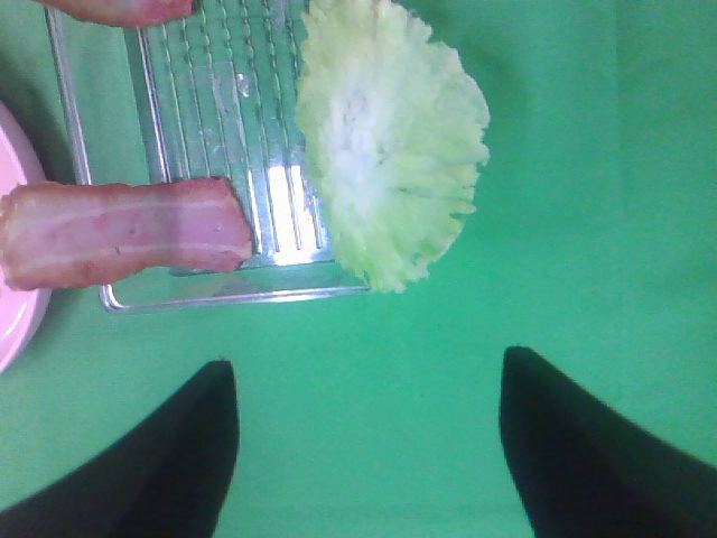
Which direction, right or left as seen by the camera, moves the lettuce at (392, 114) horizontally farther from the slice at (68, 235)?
right
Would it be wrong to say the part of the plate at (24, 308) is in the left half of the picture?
no
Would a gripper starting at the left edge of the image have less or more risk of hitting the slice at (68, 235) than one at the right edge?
more
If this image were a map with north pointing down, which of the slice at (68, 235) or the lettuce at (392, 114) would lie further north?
the slice
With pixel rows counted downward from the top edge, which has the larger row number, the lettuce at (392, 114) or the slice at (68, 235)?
the slice
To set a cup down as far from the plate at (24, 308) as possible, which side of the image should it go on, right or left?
right
